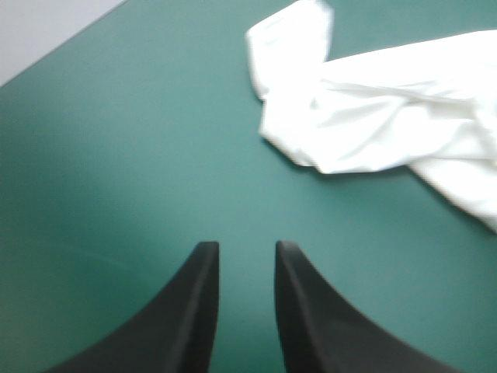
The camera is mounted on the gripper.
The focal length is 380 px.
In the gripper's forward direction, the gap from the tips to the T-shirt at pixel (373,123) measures 29 centimetres.
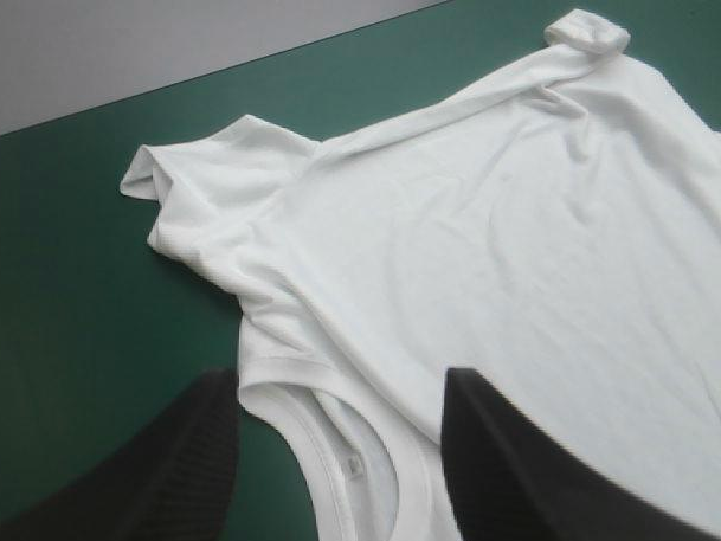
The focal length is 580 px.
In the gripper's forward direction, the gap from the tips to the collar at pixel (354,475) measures 24 centimetres.
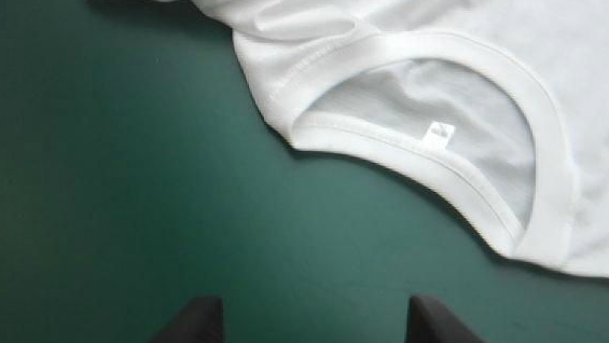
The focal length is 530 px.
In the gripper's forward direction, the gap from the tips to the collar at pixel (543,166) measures 20 centimetres.
